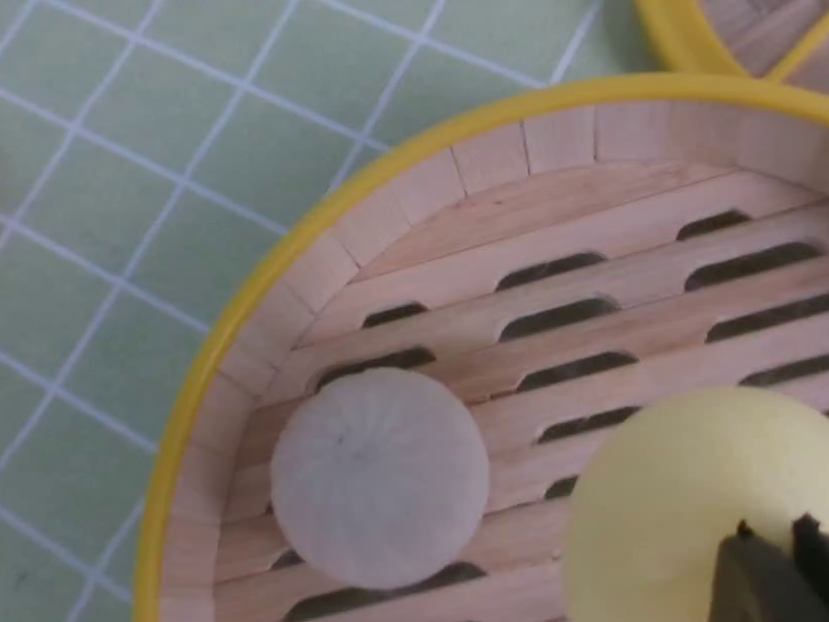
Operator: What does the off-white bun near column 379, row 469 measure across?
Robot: 51 mm
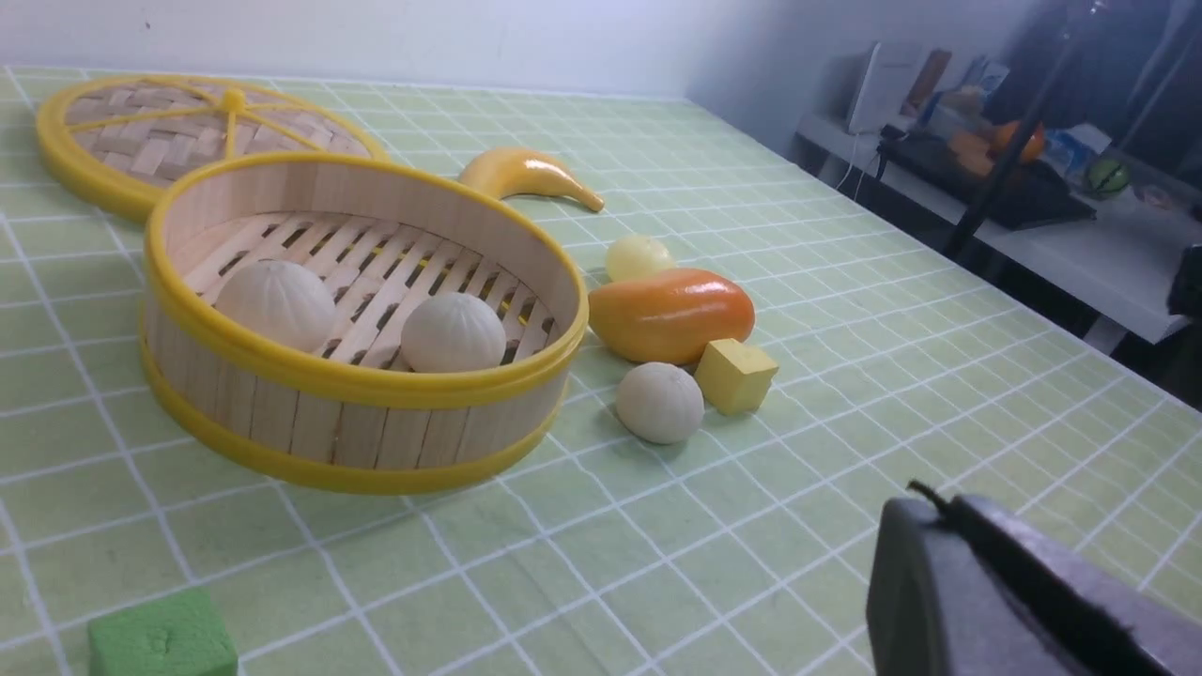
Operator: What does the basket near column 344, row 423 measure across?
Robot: 194 mm
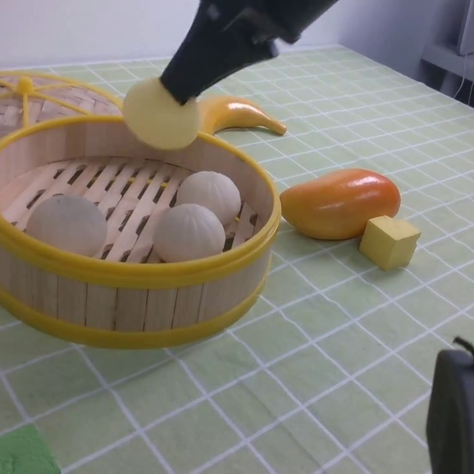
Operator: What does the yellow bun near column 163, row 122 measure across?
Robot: 38 mm
